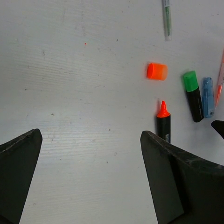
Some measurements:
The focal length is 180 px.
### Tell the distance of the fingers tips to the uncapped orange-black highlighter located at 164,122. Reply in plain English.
It's 21.4 centimeters.

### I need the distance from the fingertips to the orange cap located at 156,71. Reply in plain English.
20.2 centimeters, roughly.

